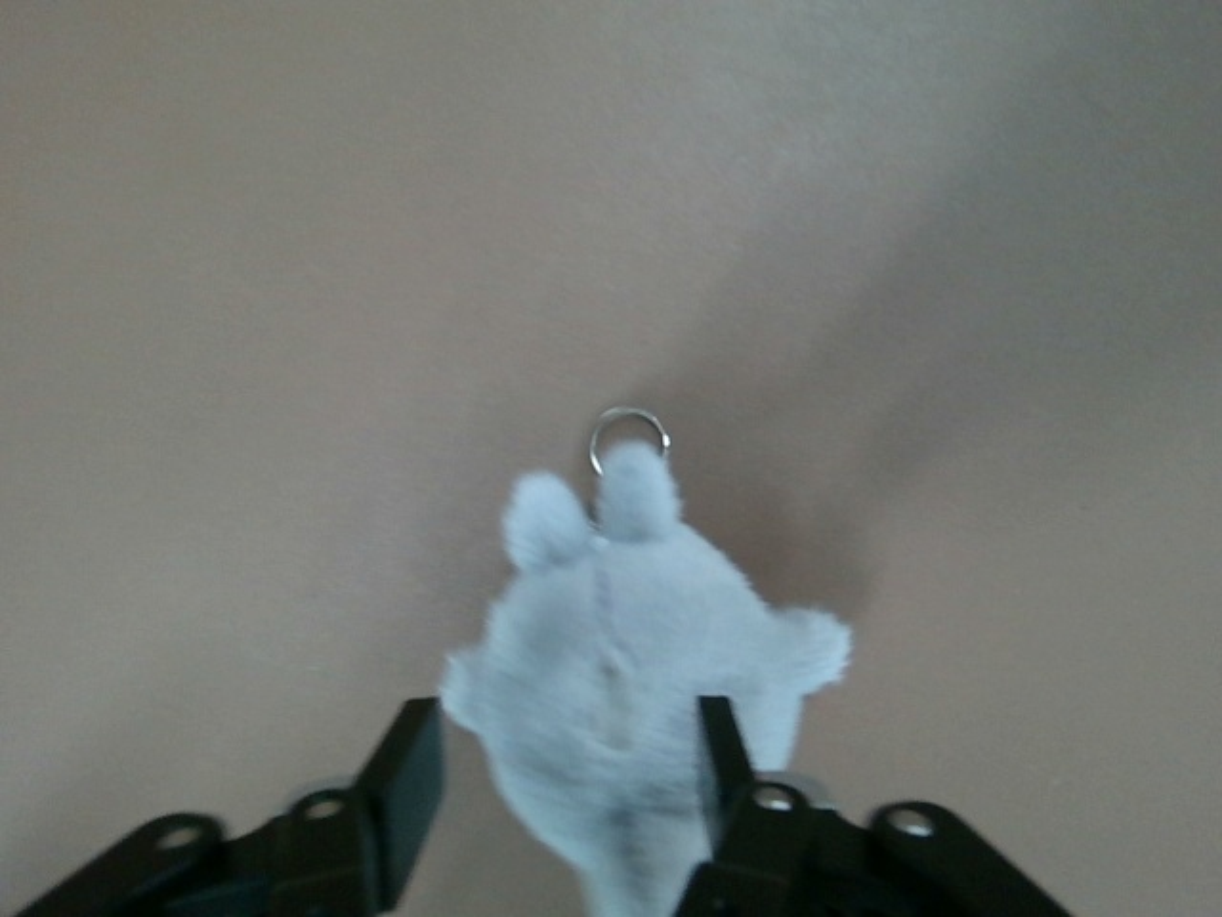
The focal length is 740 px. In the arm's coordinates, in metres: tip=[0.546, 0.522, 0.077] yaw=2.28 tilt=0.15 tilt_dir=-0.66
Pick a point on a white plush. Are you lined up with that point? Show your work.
White plush: at (631, 650)
Going straight down, the gripper lands at: (579, 698)
Error right in the picture ≈ 0.012 m
Error up in the picture ≈ 0.011 m
Picture right, in the arm's axes = (cos(yaw), sin(yaw)) = (cos(2.28), sin(2.28)) = (-0.651, 0.759)
Picture up, in the arm's axes = (-sin(yaw), cos(yaw)) = (-0.759, -0.651)
Move = error right × picture right + error up × picture up = 0.012 × (-0.651, 0.759) + 0.011 × (-0.759, -0.651) = (-0.016, 0.002) m
New position = tip + move = (0.546, 0.522) + (-0.016, 0.002) = (0.530, 0.524) m
Length of the move = √((-0.016)² + 0.002²) = 0.016 m
Lined up (within 0.02 m)? 0.016 < 0.02, so yes
